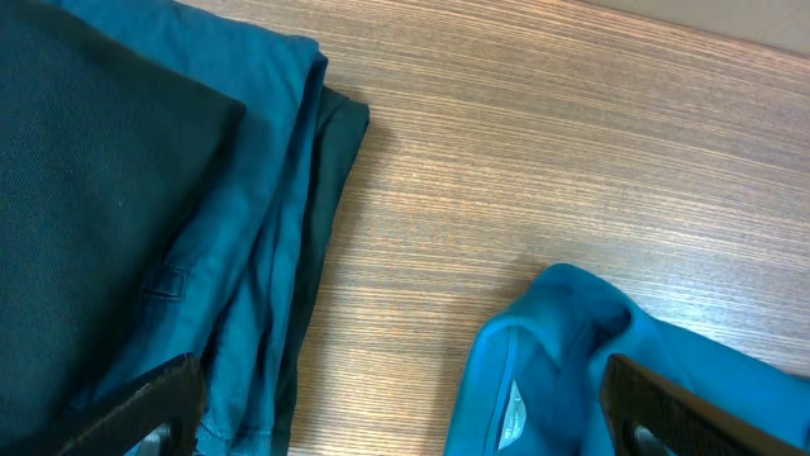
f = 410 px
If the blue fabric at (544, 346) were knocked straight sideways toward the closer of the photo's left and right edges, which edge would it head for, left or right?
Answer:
right
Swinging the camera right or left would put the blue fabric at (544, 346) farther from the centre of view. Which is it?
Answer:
left
